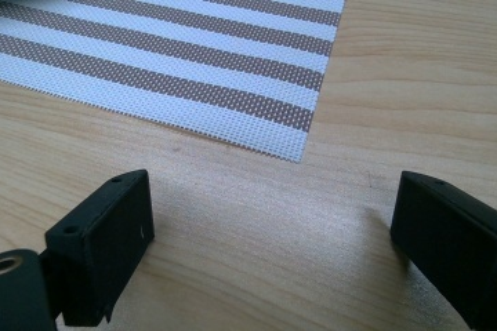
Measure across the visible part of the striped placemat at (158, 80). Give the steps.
Real size: about 14.3 cm
Endpoints: (3, 80), (320, 80)
Size in pixels = 320 - 3 = 317 px
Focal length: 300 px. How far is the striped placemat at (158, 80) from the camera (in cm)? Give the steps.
Distance from the camera = focal length * real size / size in pixels = 300 * 14.3 / 317 = 13.5 cm
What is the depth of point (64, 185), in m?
0.109
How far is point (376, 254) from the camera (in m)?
0.097
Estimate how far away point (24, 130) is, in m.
0.121
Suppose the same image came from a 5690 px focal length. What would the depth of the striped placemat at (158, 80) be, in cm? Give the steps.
Distance from the camera = focal length * real size / size in pixels = 5690 * 14.3 / 317 = 256.7 cm
